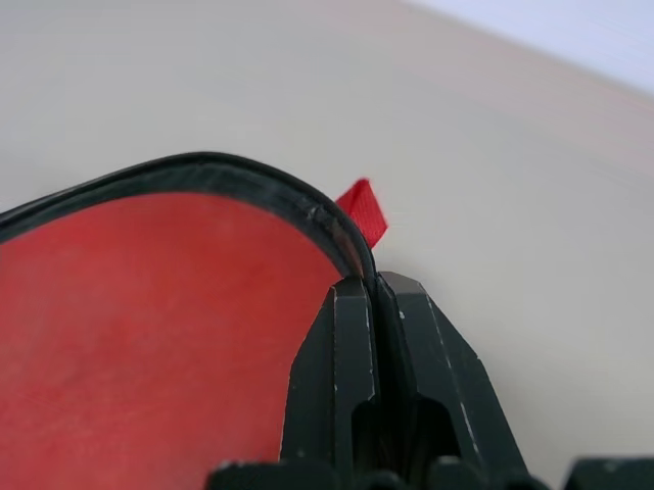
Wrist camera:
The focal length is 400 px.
Compute the depth of the point at (285, 196) in camera coordinates.
A) 142 millimetres
B) 78 millimetres
C) 260 millimetres
D) 43 millimetres
A

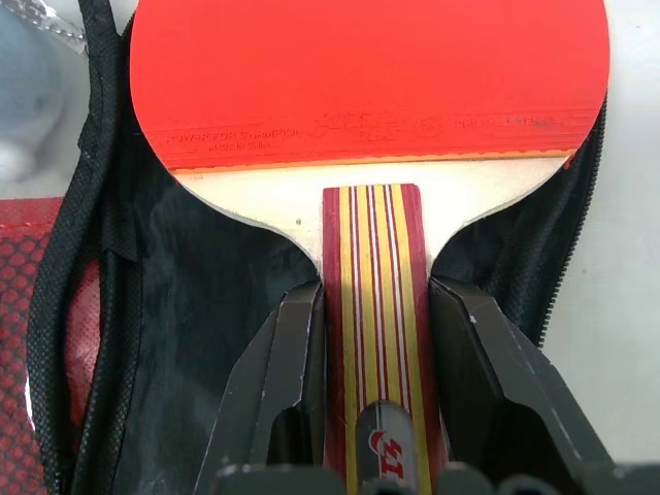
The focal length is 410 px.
Compute the depth of the point at (494, 84) in camera coordinates.
A) 72 millimetres
B) 111 millimetres
B

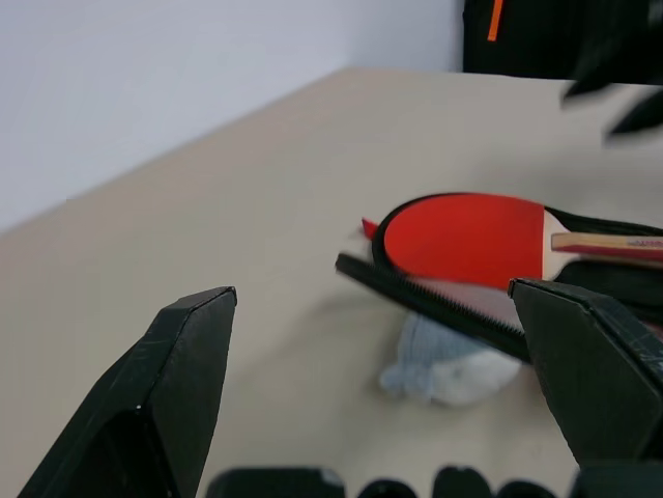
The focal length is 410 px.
Compute the depth of the point at (197, 462) in camera coordinates.
A) 73 millimetres
B) 110 millimetres
A

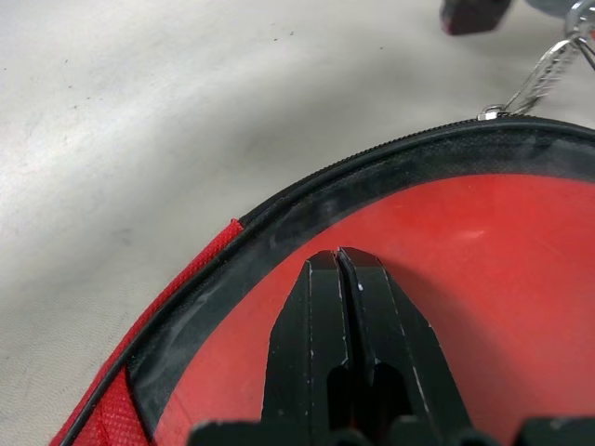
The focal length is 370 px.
Compute the depth of the point at (449, 158) in camera coordinates.
A) 247 millimetres
B) 118 millimetres
B

